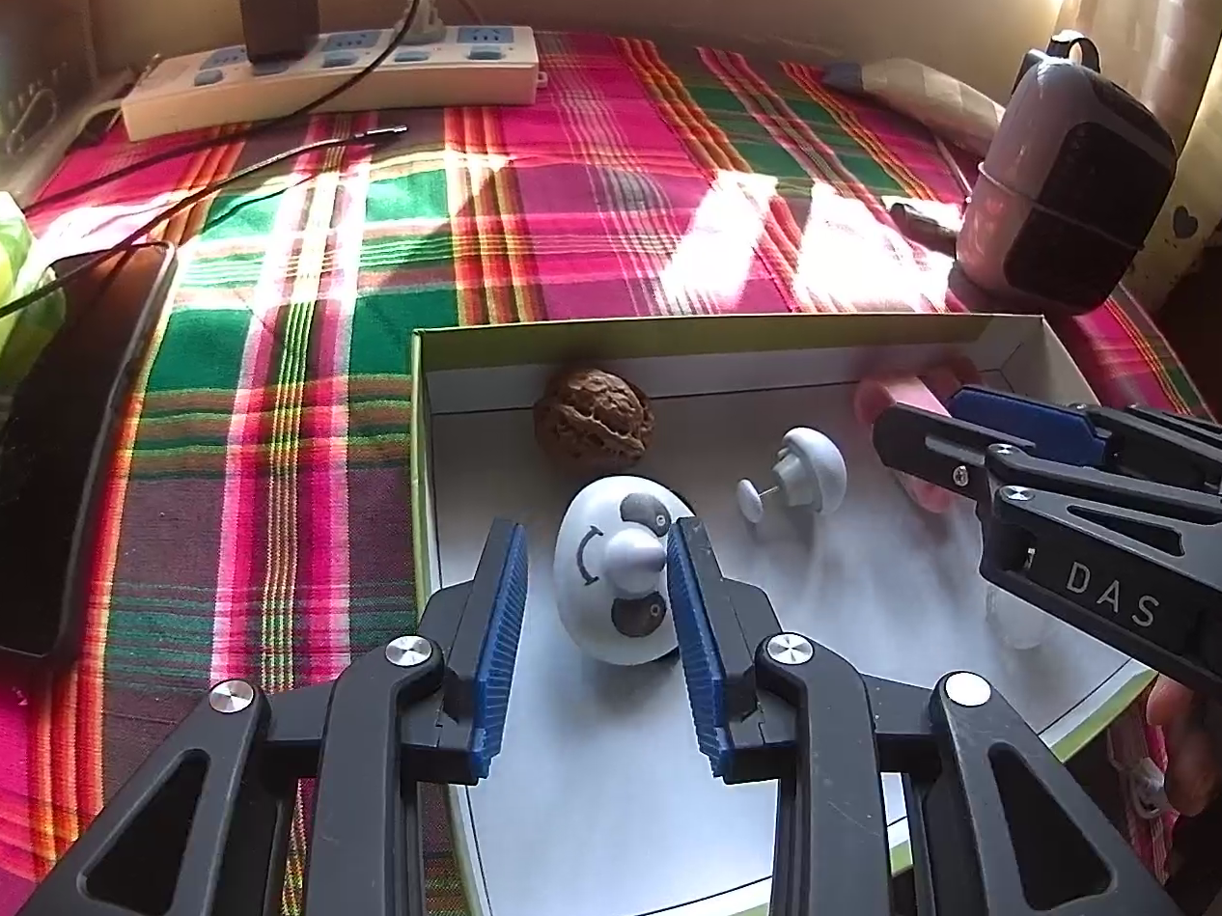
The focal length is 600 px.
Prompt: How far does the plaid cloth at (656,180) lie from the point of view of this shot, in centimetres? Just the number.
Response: 26.6

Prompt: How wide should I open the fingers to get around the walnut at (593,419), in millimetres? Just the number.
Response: 30

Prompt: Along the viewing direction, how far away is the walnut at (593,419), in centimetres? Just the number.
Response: 14.6

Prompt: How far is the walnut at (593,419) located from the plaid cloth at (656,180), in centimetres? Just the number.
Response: 16.2

